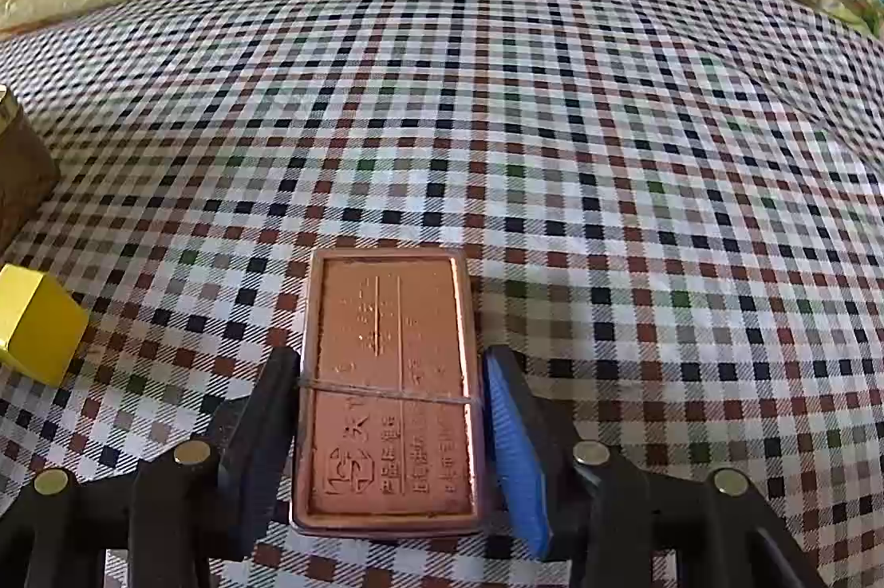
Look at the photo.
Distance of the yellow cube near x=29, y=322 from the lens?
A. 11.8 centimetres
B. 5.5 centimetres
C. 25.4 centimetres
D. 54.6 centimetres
A.
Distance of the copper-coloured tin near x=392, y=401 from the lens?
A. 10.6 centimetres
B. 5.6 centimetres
A.
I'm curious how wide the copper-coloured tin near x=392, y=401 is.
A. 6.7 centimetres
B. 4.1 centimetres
B.
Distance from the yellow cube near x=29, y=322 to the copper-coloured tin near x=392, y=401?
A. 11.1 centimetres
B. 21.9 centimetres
A.
